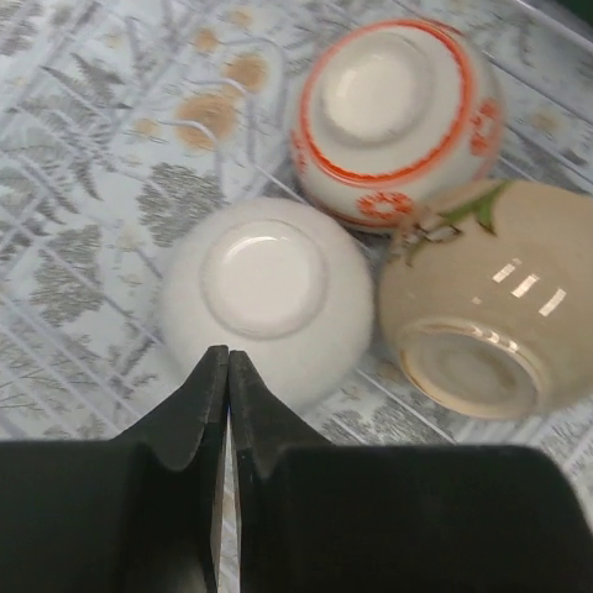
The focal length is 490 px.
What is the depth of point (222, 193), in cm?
32.1
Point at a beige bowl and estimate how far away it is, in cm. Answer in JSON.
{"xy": [509, 283], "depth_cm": 18.5}
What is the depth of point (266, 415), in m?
0.091
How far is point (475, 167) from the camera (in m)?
0.233
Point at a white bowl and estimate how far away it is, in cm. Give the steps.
Pixel: (268, 281)
Edges: (171, 266), (371, 330)
Apparent size = √((371 - 171)² + (330 - 266)²) = 210 px
Actual size ≈ 10.1 cm
Depth = focal length × actual size / apparent size = 490 × 10.1 / 210 = 23.6 cm
